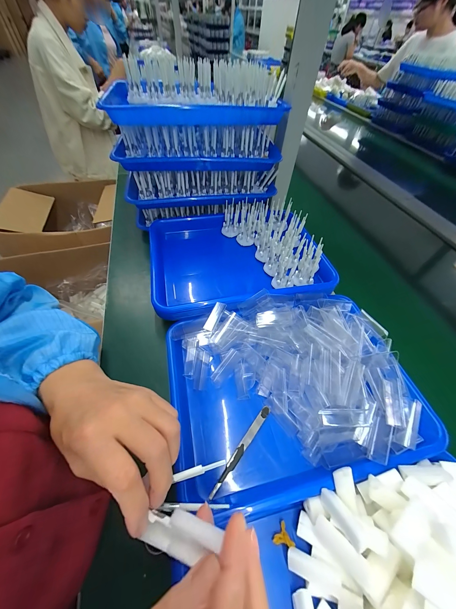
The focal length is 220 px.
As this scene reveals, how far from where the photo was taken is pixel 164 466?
0.169m

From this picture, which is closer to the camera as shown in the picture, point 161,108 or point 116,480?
point 116,480

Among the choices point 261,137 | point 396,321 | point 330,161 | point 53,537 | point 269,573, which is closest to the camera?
point 53,537

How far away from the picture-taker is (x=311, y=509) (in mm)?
229

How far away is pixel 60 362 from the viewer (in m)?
0.229

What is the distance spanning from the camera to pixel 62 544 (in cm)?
18.0

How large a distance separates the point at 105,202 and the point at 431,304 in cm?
169.1

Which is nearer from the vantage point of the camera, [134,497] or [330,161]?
[134,497]

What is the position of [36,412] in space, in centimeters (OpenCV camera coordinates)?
(-17.6, 9.9, 20.0)

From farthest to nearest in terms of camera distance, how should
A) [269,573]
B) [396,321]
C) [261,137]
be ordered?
[396,321]
[261,137]
[269,573]

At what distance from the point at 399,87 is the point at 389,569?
170.2 centimetres

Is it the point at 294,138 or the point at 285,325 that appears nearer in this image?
the point at 285,325

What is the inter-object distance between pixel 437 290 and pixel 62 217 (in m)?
1.884

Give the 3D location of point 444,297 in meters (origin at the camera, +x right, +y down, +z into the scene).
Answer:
(1.018, -0.032, 1.026)

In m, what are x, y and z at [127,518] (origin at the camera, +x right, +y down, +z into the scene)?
(-0.070, 0.150, 0.152)

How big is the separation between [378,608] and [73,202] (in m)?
1.474

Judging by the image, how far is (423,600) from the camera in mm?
156

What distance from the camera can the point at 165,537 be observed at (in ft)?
0.520

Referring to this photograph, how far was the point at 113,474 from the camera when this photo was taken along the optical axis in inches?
5.94

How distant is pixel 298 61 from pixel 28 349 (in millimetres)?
586

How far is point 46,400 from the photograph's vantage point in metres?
0.207

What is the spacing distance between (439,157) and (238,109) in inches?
39.77

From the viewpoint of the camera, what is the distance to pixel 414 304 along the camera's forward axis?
1114mm
